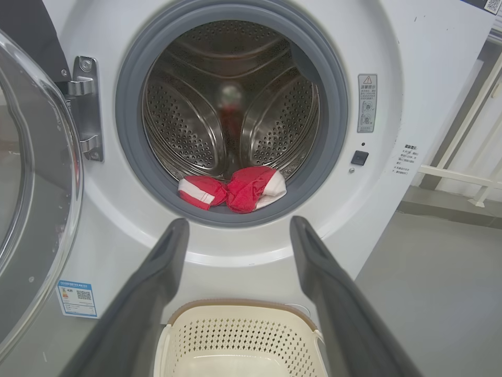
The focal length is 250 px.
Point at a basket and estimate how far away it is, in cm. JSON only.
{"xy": [228, 338], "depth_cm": 56.2}
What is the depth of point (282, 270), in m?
0.502
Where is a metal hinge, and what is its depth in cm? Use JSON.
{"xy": [81, 88], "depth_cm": 31.7}
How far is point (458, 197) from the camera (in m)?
1.521
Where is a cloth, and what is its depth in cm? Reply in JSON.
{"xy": [255, 186], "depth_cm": 46.4}
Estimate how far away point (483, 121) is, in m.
1.276
